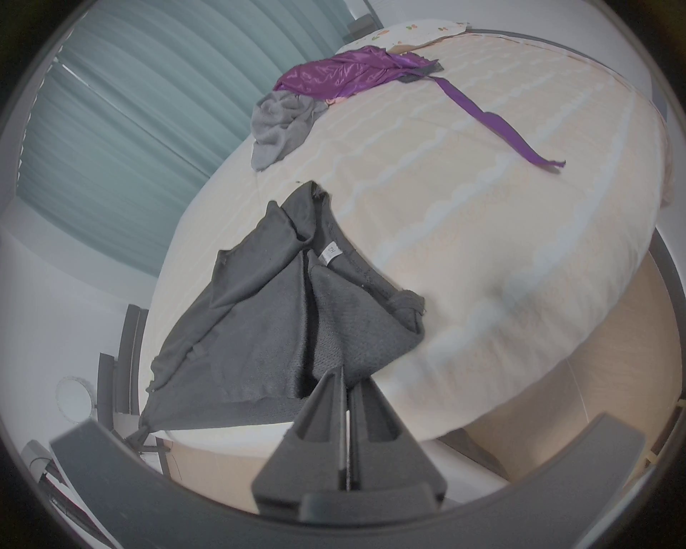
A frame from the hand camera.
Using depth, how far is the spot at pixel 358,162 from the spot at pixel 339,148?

66 mm

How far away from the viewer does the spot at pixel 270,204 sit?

234 mm

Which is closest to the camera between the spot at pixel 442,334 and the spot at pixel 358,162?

the spot at pixel 442,334

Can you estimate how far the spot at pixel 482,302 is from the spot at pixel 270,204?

256 mm

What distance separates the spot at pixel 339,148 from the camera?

241 mm

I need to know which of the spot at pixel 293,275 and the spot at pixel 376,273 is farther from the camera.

the spot at pixel 293,275

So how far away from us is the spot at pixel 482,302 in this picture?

95 mm

